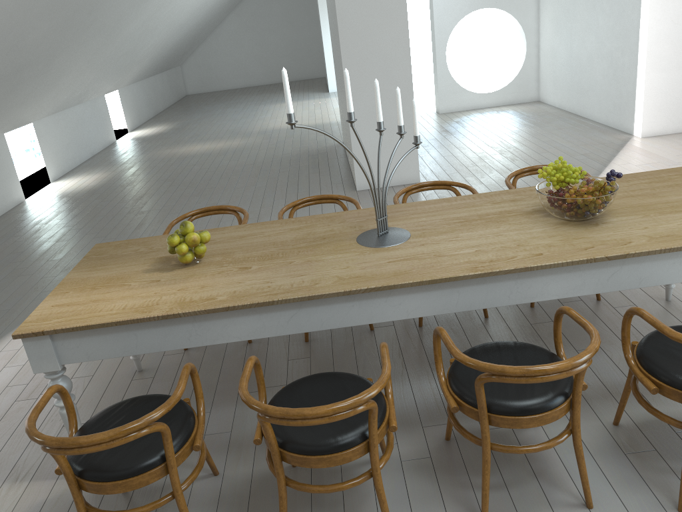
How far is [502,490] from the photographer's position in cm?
235

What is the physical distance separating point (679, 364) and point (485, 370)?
81cm

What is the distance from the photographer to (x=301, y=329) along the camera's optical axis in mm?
2469

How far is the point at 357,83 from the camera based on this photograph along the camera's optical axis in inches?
239

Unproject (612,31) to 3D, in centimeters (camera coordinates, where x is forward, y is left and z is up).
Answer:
(747, -343, 261)

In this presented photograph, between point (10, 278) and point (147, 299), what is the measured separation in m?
3.44

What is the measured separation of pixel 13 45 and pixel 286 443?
5.11 metres

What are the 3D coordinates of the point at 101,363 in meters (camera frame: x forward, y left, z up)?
(3.66, 1.48, -0.77)

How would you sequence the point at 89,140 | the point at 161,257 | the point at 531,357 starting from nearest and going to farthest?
1. the point at 531,357
2. the point at 161,257
3. the point at 89,140

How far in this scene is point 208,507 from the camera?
2.45m

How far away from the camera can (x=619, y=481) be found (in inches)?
91.2

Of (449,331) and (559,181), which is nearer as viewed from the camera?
(559,181)

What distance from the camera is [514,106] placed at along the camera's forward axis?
10.0 metres

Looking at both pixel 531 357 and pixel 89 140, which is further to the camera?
pixel 89 140

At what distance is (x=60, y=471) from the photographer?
2122mm

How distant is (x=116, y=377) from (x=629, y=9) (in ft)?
22.6

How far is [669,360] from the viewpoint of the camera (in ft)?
7.21

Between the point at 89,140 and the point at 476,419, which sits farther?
the point at 89,140

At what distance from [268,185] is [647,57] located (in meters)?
4.65

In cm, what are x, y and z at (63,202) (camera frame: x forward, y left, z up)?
(759, 357, 46)

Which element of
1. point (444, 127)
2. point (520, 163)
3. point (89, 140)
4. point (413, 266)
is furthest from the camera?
point (89, 140)

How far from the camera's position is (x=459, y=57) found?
1379 cm

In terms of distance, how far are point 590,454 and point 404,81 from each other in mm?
4438
